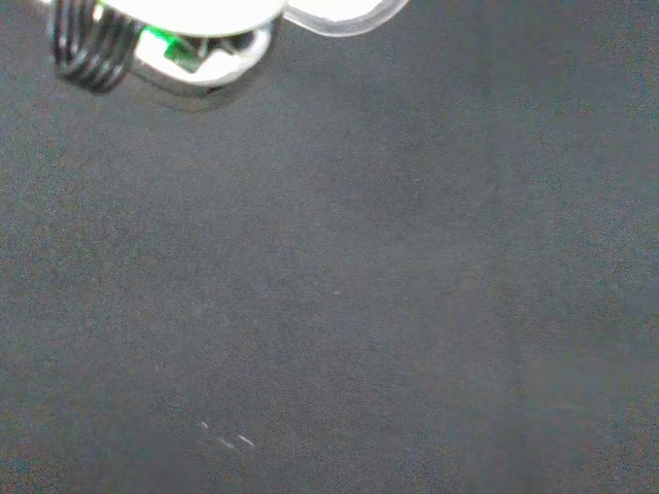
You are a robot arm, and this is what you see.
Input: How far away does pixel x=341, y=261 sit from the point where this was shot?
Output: 254 mm
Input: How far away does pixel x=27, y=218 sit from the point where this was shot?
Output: 236 mm
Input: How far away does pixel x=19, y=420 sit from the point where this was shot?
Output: 198 mm
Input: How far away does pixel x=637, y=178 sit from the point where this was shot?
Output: 315 mm
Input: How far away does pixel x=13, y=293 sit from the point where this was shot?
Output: 219 mm
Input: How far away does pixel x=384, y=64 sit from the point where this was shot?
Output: 323 mm
